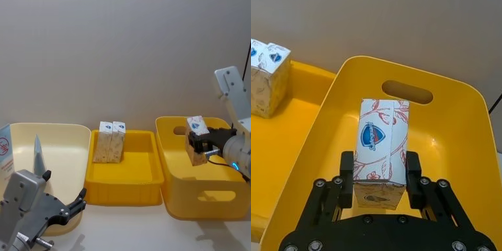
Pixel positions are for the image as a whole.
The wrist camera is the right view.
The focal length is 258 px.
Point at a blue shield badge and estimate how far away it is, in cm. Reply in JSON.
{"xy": [372, 136], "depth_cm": 16.5}
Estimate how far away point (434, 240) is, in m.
0.110
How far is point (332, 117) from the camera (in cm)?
37.1
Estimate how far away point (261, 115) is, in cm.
39.8
